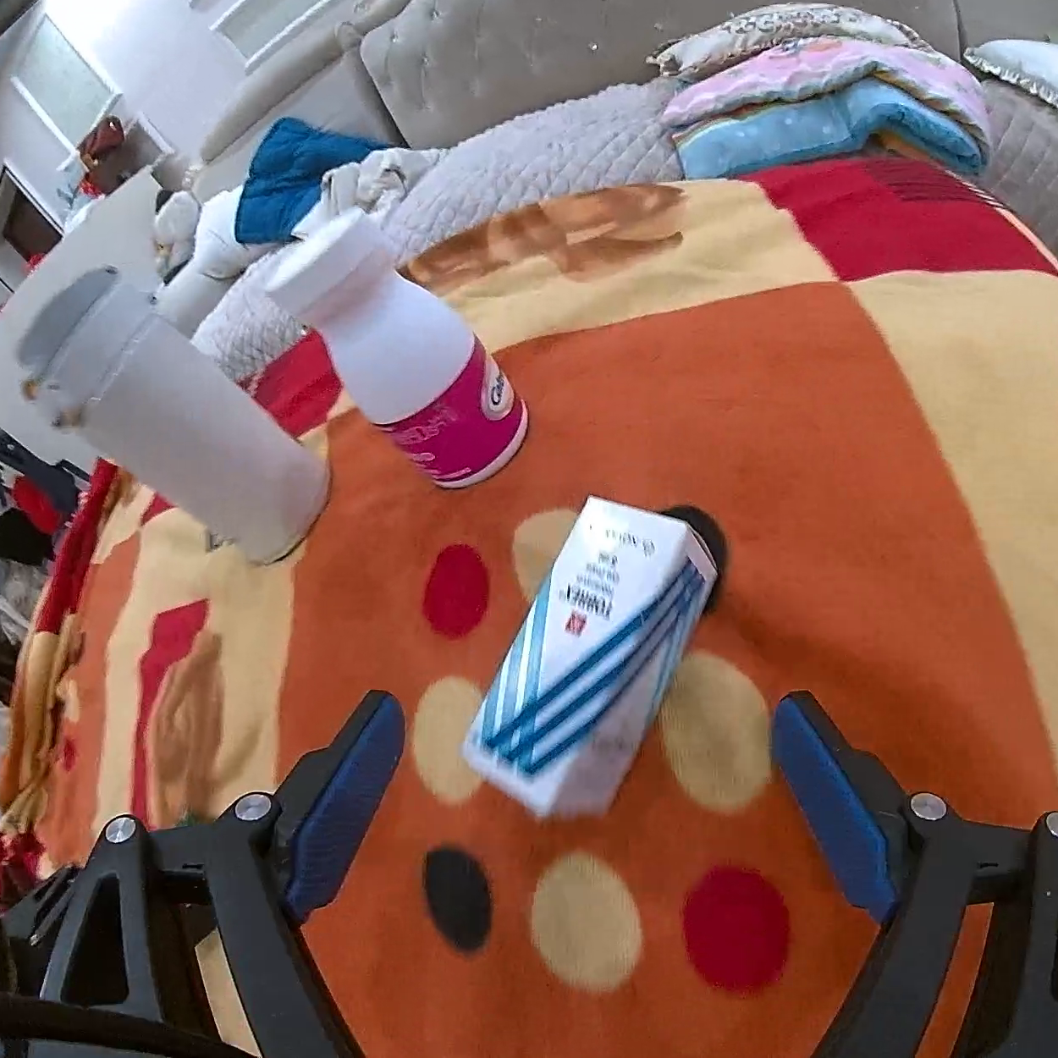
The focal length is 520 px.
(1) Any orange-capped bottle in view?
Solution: Nope.
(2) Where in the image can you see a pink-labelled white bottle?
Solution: (416, 363)
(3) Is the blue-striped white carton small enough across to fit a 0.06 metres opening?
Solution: Yep.
